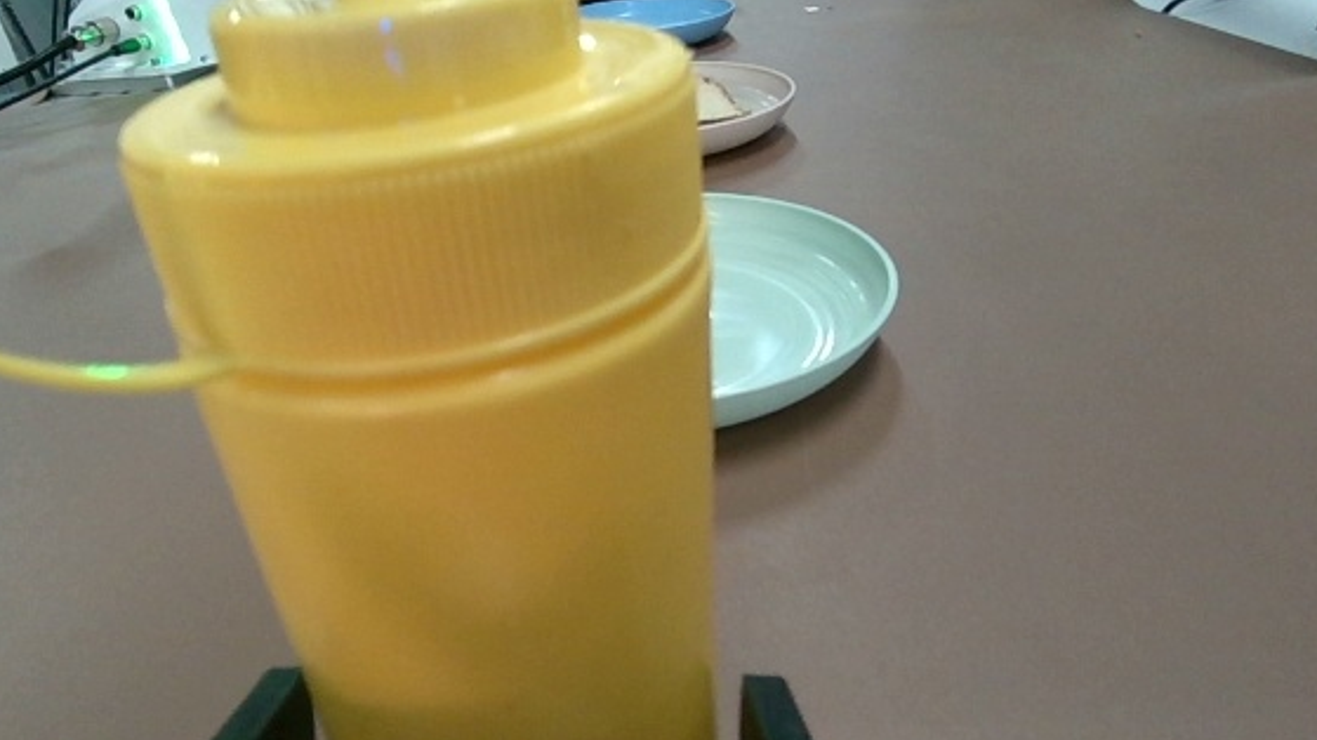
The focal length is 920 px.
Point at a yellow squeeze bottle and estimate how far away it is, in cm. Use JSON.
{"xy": [422, 210], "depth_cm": 7.5}
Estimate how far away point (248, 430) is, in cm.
8.7
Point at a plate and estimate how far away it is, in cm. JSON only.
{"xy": [804, 281], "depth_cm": 39.4}
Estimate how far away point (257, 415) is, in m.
0.085
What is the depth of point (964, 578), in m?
0.249
